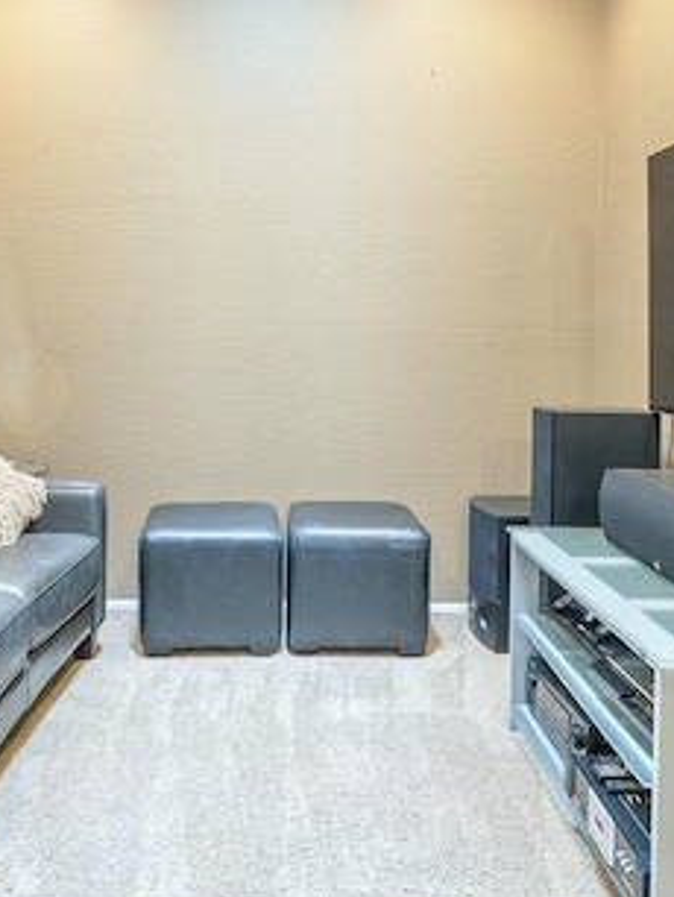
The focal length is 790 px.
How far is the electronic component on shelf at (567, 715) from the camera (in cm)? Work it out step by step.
Edges: (533, 655), (572, 793)
Physical span ≈ 37.1 cm
Span in the image = sqrt((572 - 533)^2 + (793 - 655)^2) = 143 px
Depth = focal length * physical span / span in the image = 790 * 37.1 / 143 = 205.0 cm
